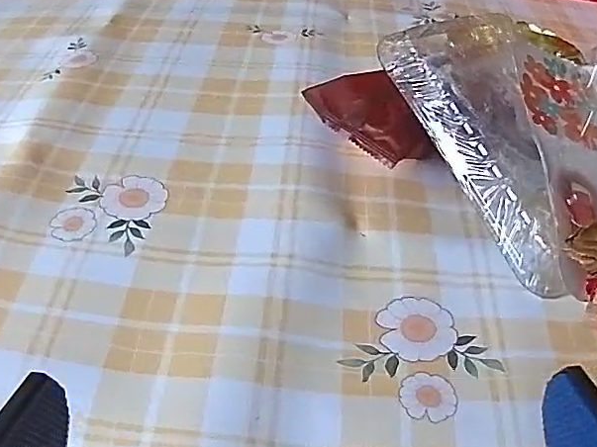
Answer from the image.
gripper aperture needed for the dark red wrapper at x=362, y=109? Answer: 4.0cm
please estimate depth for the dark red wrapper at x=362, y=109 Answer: 34.2cm
